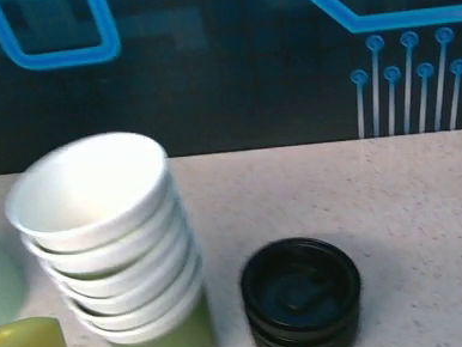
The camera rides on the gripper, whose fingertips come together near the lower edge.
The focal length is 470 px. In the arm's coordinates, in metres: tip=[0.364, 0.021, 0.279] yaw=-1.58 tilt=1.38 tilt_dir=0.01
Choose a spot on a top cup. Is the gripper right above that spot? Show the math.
Top cup: at (96, 186)
Spot straight below the gripper: below the picture
Offset right in the picture ≈ -0.135 m
Offset up in the picture ≈ 0.181 m
Picture right, in the arm's axes = (cos(yaw), sin(yaw)) = (cos(-1.58), sin(-1.58)) = (-0.009, -1.000)
Picture up, in the arm's axes = (-sin(yaw), cos(yaw)) = (1.000, -0.009)
Move = offset right · picture right + offset up · picture up = -0.135 · (-0.009, -1.000) + 0.181 · (1.000, -0.009) = (0.182, 0.133) m
Target = tip + move = (0.364, 0.021) + (0.182, 0.133) = (0.546, 0.154) m
Length of the move = √(0.182² + 0.133²) = 0.225 m
Lined up (within 0.02 m)? 0.225 ≥ 0.02, so no
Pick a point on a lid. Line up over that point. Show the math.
Lid: at (301, 286)
Spot straight below the gripper: below the picture
Offset right in the picture ≈ -0.016 m
Offset up in the picture ≈ 0.181 m
Picture right, in the arm's axes = (cos(yaw), sin(yaw)) = (cos(-1.58), sin(-1.58)) = (-0.009, -1.000)
Picture up, in the arm's axes = (-sin(yaw), cos(yaw)) = (1.000, -0.009)
Move = offset right · picture right + offset up · picture up = -0.016 · (-0.009, -1.000) + 0.181 · (1.000, -0.009) = (0.181, 0.014) m
Target = tip + move = (0.364, 0.021) + (0.181, 0.014) = (0.545, 0.035) m
Length of the move = √(0.181² + 0.014²) = 0.182 m
Lined up before moving (within 0.02 m)? 0.182 ≥ 0.02, so no
